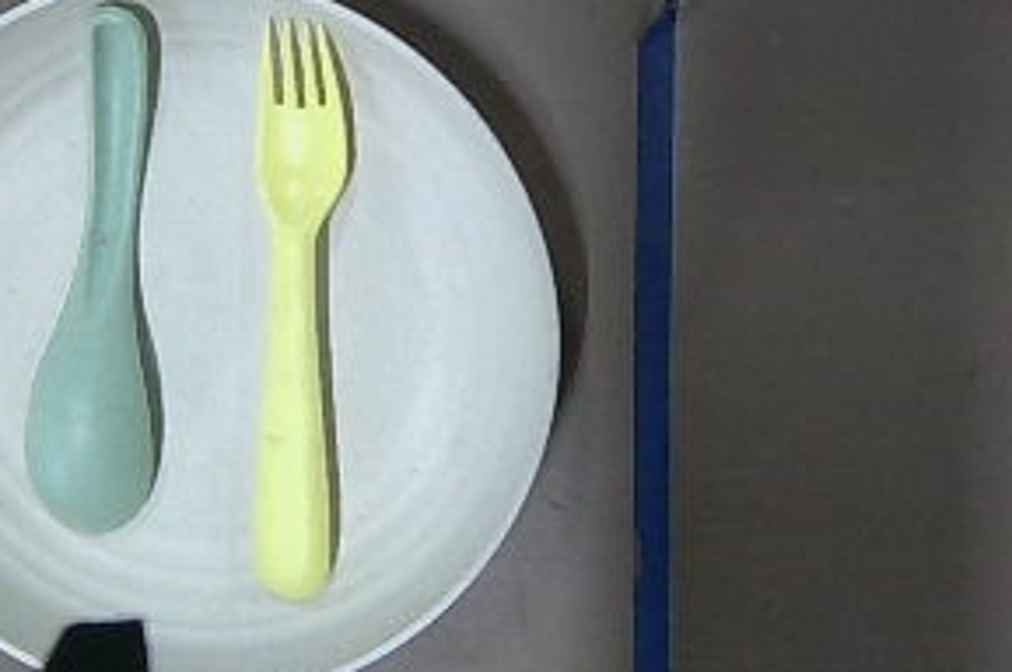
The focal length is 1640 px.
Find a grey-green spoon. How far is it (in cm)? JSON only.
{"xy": [103, 351], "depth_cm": 45.9}
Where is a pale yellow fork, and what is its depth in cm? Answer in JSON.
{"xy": [299, 351], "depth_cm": 45.5}
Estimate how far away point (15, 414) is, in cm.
47.3
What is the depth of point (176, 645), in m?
0.477
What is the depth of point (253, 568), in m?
0.473
